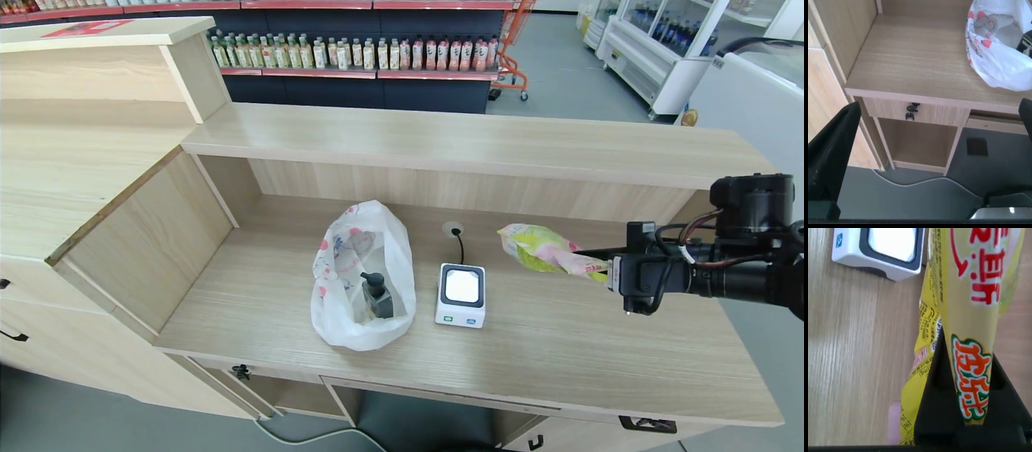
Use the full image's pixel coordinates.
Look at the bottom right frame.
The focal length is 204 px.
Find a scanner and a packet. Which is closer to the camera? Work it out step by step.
Scanner: at (881, 250), depth: about 26.9 cm
Packet: at (967, 309), depth: about 5.0 cm
Depths: 5.0 < 26.9
Closer to the camera: packet
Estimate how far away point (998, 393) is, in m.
0.075
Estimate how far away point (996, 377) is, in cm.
8.4
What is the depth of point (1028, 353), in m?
0.424
